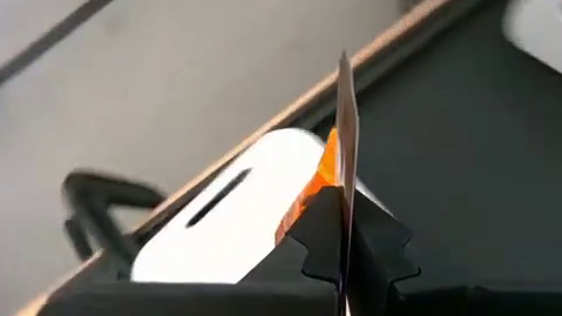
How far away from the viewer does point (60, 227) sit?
approximately 1246 millimeters

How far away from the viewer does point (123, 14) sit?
approximately 1345 millimeters

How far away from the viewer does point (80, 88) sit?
approximately 1326 millimeters

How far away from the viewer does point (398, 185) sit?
approximately 285 millimeters

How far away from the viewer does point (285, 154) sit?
approximately 232 millimeters

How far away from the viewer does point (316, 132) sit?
approximately 300 millimeters

